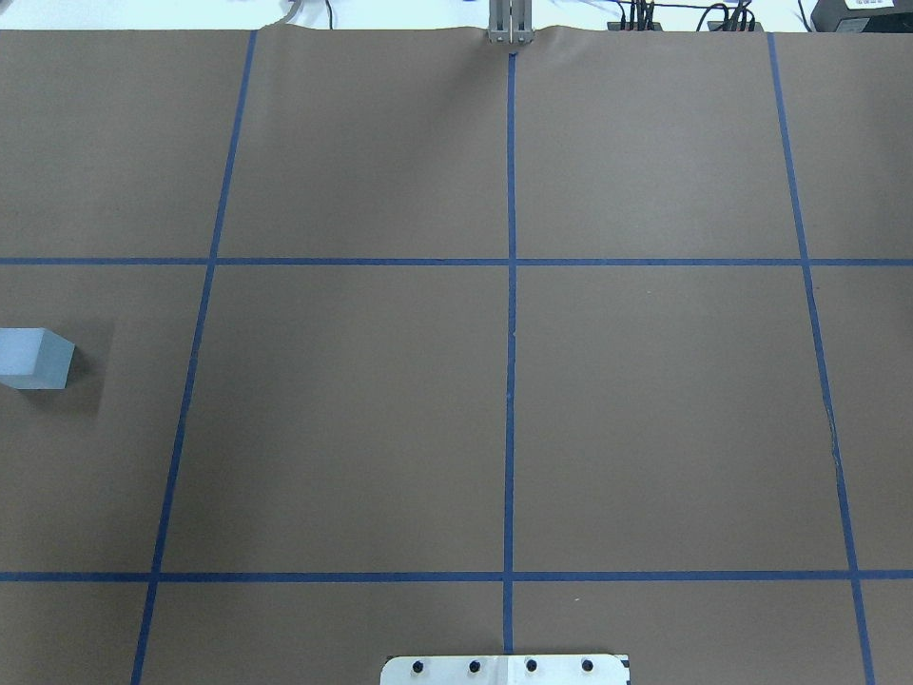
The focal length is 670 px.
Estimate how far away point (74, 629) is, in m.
0.733
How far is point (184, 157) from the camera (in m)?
0.950
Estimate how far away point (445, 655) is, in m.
0.723
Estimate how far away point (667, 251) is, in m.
0.906
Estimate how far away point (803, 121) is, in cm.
98.5
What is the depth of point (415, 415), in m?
0.825
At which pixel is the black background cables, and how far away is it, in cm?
(642, 11), 113.1 cm
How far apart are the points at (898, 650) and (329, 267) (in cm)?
82.3
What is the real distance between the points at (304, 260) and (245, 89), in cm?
30.7
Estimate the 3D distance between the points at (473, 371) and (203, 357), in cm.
34.4
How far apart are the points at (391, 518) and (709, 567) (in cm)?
37.4
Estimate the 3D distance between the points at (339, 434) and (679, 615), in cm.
45.1
